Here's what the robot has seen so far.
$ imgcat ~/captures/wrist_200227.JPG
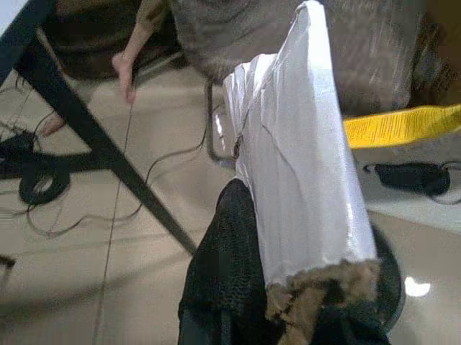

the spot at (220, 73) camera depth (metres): 0.606
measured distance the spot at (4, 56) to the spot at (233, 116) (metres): 0.167
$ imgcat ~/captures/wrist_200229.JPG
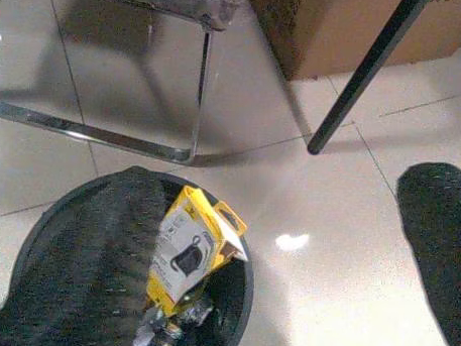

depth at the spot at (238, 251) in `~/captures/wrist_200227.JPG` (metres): 0.061
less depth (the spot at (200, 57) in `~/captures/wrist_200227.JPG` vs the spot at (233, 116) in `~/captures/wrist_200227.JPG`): spot at (233, 116) in `~/captures/wrist_200227.JPG`
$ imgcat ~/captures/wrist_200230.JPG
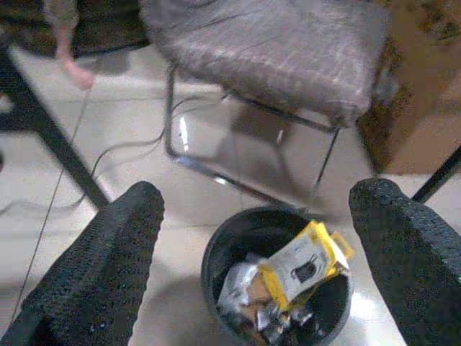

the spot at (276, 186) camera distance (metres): 0.852
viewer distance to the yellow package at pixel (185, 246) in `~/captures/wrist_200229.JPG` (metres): 0.492
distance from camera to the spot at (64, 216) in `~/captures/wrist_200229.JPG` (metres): 0.457
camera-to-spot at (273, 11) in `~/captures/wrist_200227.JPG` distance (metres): 0.653
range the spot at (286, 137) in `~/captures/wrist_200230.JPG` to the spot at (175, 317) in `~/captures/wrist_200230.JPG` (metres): 0.611
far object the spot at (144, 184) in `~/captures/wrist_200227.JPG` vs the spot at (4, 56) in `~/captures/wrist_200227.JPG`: spot at (144, 184) in `~/captures/wrist_200227.JPG`
